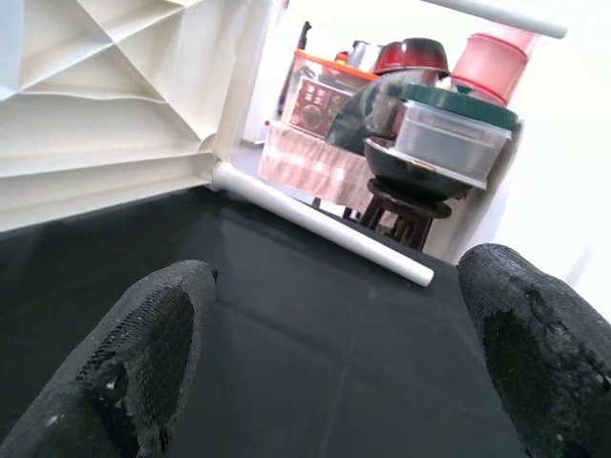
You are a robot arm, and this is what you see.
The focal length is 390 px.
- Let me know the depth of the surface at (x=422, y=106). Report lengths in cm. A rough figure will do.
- about 102 cm
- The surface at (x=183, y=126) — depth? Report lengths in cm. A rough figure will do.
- about 51 cm
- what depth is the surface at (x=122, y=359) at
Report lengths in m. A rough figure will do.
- about 0.06 m
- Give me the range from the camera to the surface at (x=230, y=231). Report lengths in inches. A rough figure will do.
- about 20 in
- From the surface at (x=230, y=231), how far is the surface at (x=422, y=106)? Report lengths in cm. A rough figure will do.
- about 72 cm
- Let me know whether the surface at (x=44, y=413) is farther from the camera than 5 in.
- no
